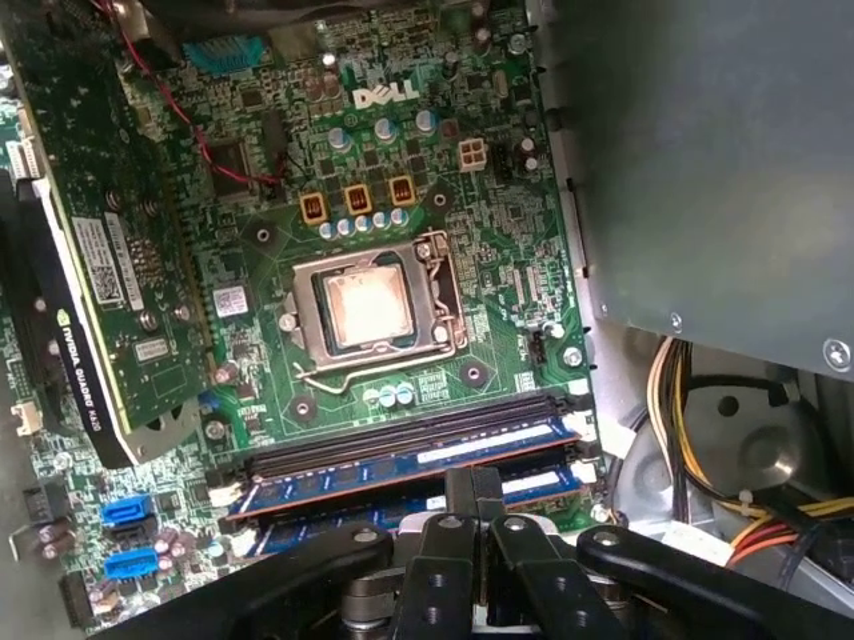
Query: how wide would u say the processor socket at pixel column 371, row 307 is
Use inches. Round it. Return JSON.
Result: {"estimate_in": 2}
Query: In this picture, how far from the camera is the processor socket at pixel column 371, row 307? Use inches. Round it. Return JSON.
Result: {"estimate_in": 9}
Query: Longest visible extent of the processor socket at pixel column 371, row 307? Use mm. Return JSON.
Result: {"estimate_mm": 73}
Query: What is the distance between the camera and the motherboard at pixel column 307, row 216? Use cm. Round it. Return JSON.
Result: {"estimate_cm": 21}
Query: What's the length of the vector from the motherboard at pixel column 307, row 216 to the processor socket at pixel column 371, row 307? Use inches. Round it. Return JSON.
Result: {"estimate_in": 2}
